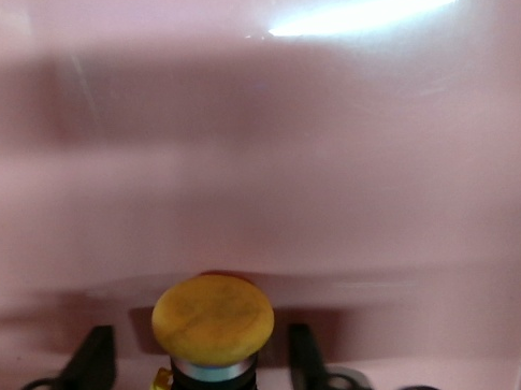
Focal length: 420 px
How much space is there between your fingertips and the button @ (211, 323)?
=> 36 millimeters
